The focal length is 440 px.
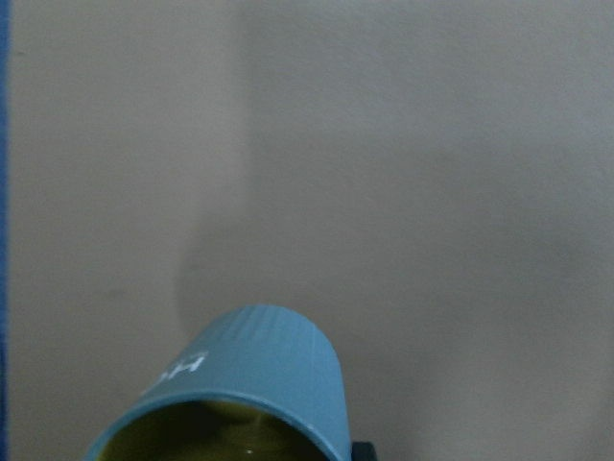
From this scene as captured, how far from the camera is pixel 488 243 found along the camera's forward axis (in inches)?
9.13

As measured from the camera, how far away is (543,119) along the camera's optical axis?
22.8 cm

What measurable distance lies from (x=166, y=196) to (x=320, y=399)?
152 mm

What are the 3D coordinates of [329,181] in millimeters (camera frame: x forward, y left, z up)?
(237, -11, 26)

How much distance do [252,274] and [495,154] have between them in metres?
0.14

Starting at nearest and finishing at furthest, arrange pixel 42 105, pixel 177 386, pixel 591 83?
pixel 177 386 < pixel 591 83 < pixel 42 105

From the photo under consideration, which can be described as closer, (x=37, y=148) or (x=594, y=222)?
(x=594, y=222)

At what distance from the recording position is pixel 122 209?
0.810ft

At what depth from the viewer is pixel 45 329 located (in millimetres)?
252

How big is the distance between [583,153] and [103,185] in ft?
0.84

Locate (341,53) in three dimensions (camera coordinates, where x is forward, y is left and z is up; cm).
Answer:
(23.5, -1.7, 9.3)

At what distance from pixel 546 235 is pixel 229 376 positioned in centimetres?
18.2

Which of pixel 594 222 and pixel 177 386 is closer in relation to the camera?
pixel 177 386

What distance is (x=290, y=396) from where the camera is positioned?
0.13 m

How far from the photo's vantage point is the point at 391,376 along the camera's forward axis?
0.779 feet

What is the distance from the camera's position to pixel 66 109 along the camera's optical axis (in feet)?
0.81

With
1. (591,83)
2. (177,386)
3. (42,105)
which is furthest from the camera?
(42,105)

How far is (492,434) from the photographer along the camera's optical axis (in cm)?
23.4

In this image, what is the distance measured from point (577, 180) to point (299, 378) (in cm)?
18.1

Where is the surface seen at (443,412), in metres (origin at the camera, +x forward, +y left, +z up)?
(0.236, -0.072, -0.098)

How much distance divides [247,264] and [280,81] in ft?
0.33

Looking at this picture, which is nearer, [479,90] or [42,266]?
[479,90]

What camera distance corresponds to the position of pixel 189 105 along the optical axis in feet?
0.80
